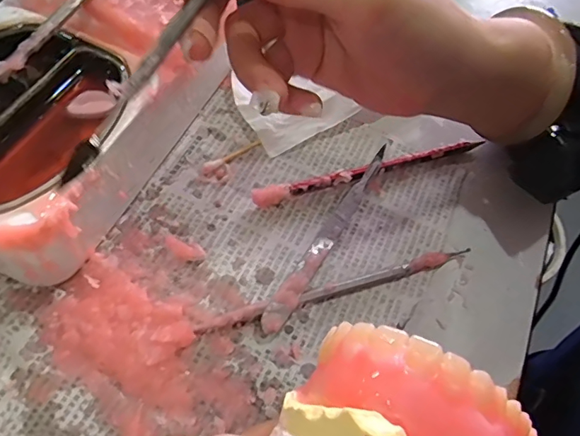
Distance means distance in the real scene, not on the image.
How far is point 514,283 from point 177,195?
20.0 cm

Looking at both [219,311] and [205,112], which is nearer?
[219,311]

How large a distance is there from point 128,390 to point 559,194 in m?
0.25

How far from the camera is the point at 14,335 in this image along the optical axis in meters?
0.21

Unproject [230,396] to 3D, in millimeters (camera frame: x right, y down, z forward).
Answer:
(-28, 82, 215)

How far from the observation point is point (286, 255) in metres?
0.26

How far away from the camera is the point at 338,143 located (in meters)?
0.30

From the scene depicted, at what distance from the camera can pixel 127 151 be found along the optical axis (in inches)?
9.19

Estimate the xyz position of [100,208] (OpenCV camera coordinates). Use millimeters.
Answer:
(-93, -5, 228)

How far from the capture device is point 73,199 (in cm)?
20.2

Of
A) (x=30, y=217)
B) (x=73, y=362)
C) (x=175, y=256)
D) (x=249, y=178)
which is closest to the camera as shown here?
(x=30, y=217)

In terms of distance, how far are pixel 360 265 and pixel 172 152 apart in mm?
131

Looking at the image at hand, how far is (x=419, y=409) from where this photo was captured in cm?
10.1

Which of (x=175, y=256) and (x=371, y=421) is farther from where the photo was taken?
(x=175, y=256)

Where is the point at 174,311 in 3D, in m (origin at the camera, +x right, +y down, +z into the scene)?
(-0.057, 0.046, 0.231)

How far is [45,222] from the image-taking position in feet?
0.63

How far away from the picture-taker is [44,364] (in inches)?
8.31

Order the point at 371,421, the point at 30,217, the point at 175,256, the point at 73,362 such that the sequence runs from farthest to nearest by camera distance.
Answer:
the point at 175,256
the point at 73,362
the point at 30,217
the point at 371,421

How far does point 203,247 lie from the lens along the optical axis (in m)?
0.25

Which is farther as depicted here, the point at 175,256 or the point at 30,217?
the point at 175,256

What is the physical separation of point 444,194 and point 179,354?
18.1 centimetres

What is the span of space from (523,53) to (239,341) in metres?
0.20
